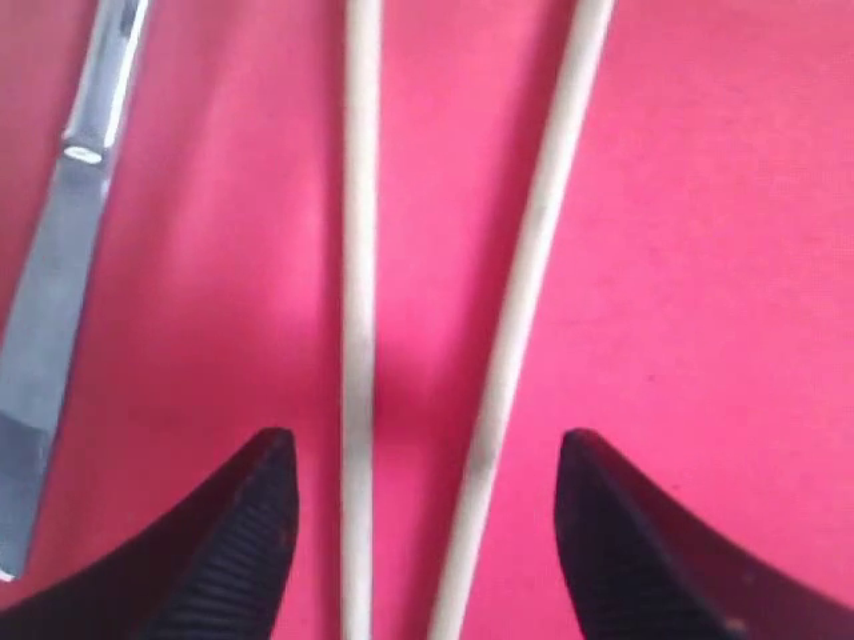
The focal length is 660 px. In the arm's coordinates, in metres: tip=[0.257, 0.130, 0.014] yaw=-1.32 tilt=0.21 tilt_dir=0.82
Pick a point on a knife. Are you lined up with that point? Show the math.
Knife: at (36, 347)
Going straight down, the gripper lands at: (442, 431)
Offset right in the picture ≈ -0.092 m
Offset up in the picture ≈ 0.015 m
Picture right, in the arm's axes = (cos(yaw), sin(yaw)) = (cos(-1.32), sin(-1.32)) = (0.248, -0.969)
Picture up, in the arm's axes = (-sin(yaw), cos(yaw)) = (0.969, 0.248)
Move = offset right · picture right + offset up · picture up = -0.092 · (0.248, -0.969) + 0.015 · (0.969, 0.248) = (-0.008, 0.093) m
Goal = tip + move = (0.257, 0.130) + (-0.008, 0.093) = (0.249, 0.223) m
Length of the move = √((-0.008)² + 0.093²) = 0.093 m
Lined up (within 0.02 m)? 0.093 ≥ 0.02, so no
